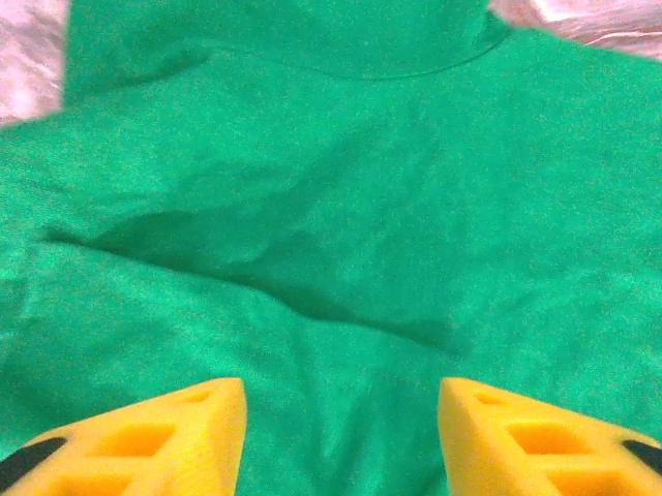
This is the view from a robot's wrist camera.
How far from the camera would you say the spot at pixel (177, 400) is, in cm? approx. 8 cm
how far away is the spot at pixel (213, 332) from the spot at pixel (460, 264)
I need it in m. approx. 0.10 m
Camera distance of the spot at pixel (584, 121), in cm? approx. 18 cm
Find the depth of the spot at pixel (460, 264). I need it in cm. approx. 17 cm
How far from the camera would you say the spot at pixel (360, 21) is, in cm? approx. 17 cm
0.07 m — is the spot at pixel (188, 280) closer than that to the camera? no
